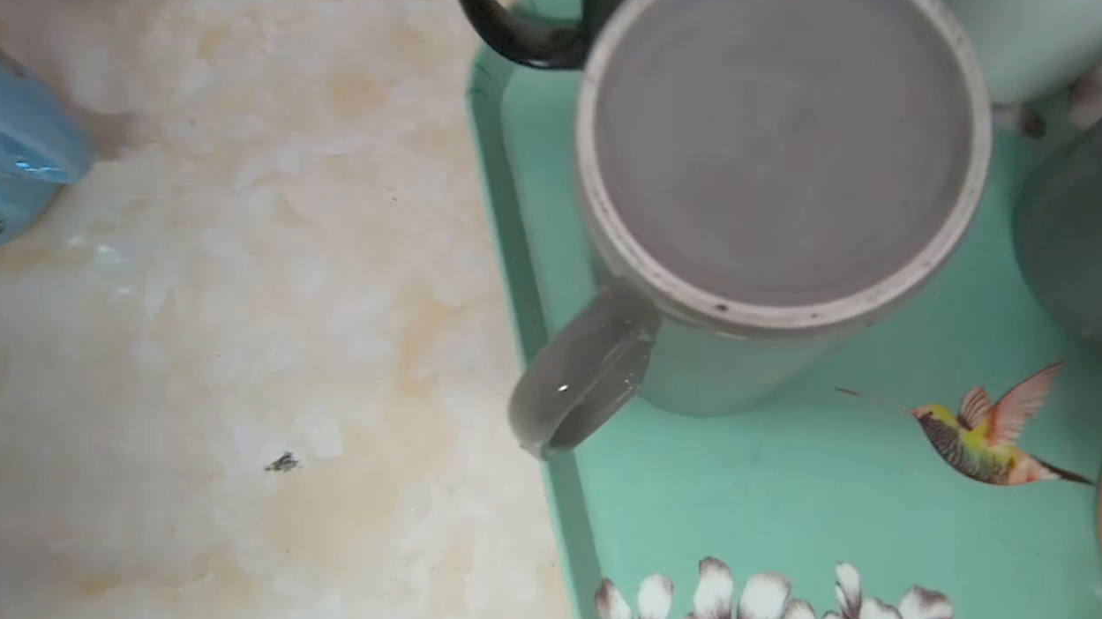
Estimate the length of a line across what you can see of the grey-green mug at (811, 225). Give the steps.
Physical span ≈ 6.7 cm
Opposite edges: (578, 174), (947, 256)
Span in the image = sqrt((947 - 578)^2 + (256 - 174)^2) = 378 px
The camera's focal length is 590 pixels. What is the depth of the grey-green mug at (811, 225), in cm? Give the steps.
Distance from the camera = focal length * physical span / span in the image = 590 * 6.7 / 378 = 10.5 cm
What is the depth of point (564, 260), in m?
0.23
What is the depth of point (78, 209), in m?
0.26
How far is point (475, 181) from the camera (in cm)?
24.4
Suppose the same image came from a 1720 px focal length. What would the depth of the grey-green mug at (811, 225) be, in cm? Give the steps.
Distance from the camera = focal length * physical span / span in the image = 1720 * 6.7 / 378 = 30.5 cm
